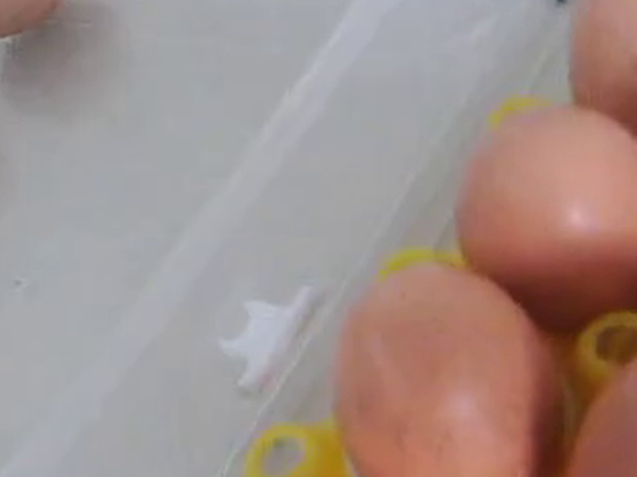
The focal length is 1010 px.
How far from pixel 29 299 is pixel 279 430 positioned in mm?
139

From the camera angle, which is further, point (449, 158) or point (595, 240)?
point (449, 158)

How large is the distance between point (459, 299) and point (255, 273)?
7.3cm

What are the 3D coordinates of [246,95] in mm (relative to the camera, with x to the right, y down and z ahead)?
(-25, -49, 353)

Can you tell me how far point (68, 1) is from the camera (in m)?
0.430

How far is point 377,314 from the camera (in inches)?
7.33

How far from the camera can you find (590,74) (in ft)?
0.763

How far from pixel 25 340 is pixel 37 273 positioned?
27 millimetres

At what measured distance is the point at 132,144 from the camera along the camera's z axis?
354 mm

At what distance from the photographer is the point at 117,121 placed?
1.196ft

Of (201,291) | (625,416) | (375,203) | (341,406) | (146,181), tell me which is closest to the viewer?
(625,416)

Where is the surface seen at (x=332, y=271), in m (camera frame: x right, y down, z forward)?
(0.004, 0.009, 0.275)

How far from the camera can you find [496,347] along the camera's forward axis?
178 millimetres

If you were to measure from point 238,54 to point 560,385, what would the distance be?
21.6 centimetres

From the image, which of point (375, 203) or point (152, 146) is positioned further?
point (152, 146)

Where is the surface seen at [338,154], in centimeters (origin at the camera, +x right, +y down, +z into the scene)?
(0.5, -2.1, 25.8)

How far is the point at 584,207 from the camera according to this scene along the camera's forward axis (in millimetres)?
193

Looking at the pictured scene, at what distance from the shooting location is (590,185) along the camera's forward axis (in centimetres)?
19.3

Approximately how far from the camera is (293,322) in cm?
26.4

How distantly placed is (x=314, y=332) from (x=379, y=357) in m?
0.089

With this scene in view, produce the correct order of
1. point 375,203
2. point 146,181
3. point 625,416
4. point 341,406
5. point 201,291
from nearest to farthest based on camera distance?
1. point 625,416
2. point 341,406
3. point 201,291
4. point 375,203
5. point 146,181

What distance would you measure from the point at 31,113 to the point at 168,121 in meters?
0.063
